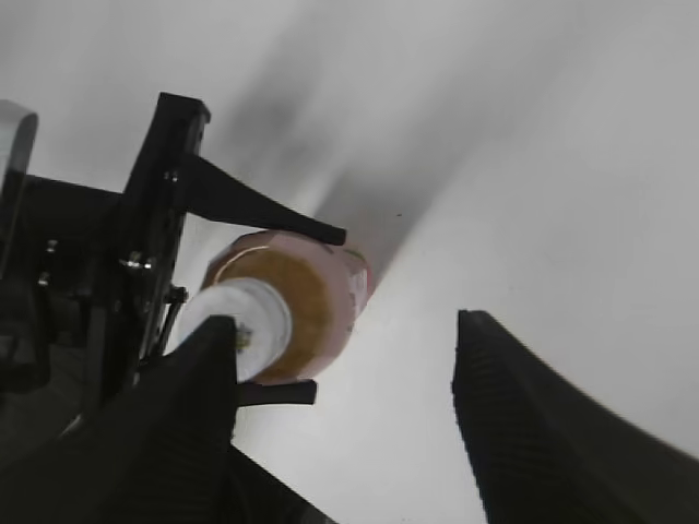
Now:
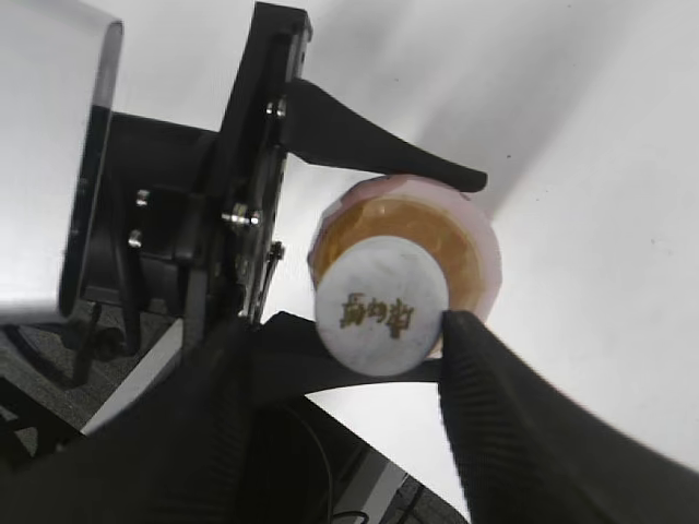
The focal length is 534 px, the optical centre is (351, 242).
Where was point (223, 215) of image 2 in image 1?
[120, 261]
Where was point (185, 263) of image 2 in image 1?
[85, 300]
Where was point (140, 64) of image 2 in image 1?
[74, 128]
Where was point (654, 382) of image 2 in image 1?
hidden
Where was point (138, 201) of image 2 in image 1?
[48, 249]
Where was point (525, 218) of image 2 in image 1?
[412, 270]
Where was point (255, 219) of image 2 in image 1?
[148, 265]
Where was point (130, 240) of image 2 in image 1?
[39, 280]
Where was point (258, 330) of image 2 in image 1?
[153, 360]
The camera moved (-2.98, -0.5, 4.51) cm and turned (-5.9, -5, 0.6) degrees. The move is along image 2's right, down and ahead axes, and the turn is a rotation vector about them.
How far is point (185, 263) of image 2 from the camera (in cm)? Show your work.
Same point in image 1: (85, 300)
Lens distortion: small
Without the rotation = (85, 300) rotated by (5.9, 5, -0.6) degrees = (143, 246)
Parallax in x = 143 - 185 = -42 px
Pixels from centre = 143 - 351 = -208 px
Depth = (focal length · move right - pixels from centre · move ahead) / parallax = (534 · (-2.98) - (-208) · 4.51) / (-42) = (-1591.32 - (-938.08)) / (-42) = -653.24 / (-42) = 15.6 cm
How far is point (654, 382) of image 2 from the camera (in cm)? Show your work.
Same point in image 1: hidden, so can't triangulate
Depth ≈ 31.7 cm
